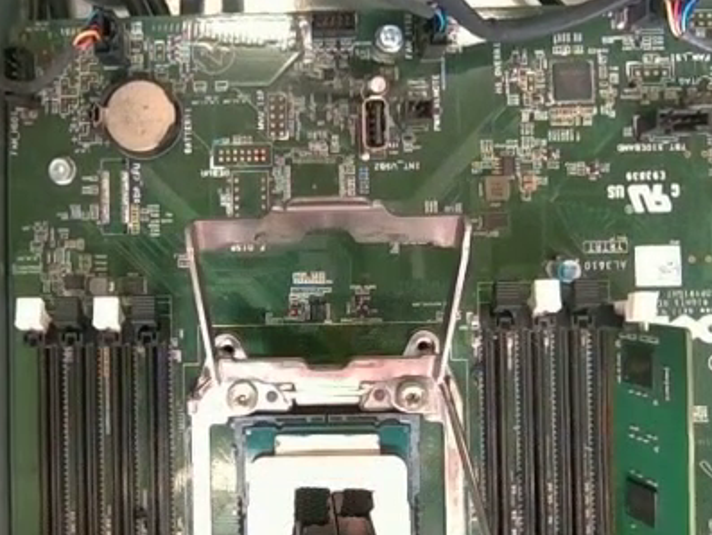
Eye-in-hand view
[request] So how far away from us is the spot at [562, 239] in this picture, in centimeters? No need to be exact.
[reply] 21 cm.
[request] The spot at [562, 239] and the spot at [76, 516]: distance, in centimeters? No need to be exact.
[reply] The distance is about 16 cm.
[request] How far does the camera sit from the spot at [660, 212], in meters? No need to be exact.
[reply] 0.21 m or so.
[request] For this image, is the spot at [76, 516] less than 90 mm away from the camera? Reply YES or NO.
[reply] NO.
